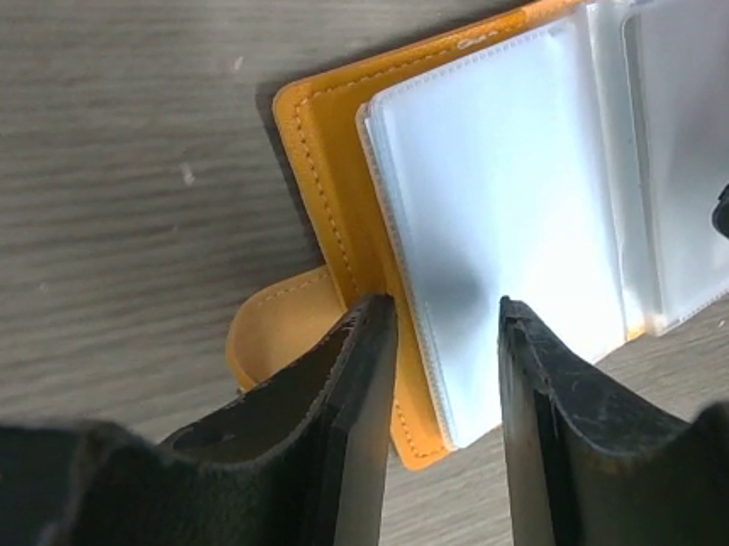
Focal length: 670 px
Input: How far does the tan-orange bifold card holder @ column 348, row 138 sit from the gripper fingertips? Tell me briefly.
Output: 0.045m, roughly.
